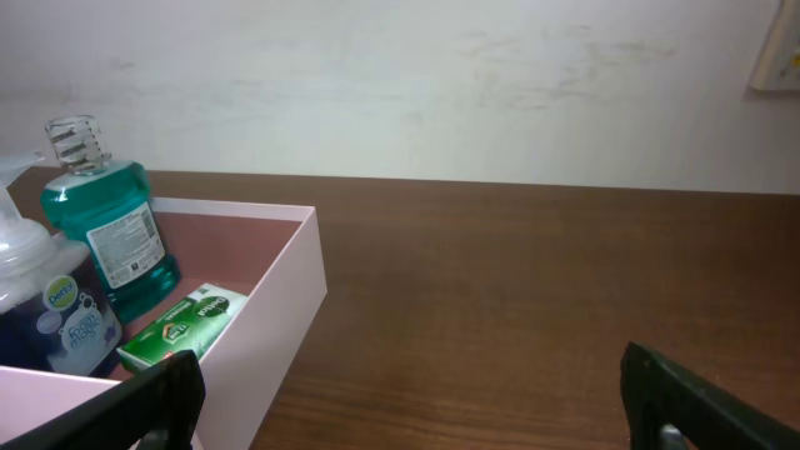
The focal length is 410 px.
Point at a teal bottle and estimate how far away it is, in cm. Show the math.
Position in the image: (95, 205)
Opposite edges: (47, 125), (168, 293)
Size in the image = sqrt((168 - 47)**2 + (293 - 125)**2) = 207 px
True size ~ 17.2 cm
Distance from the camera = focal length * true size / size in the image = 410 * 17.2 / 207 = 34.1 cm
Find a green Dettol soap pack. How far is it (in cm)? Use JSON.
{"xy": [190, 325], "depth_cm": 31.4}
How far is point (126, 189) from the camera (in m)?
0.335
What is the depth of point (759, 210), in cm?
51.1
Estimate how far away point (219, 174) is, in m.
0.667
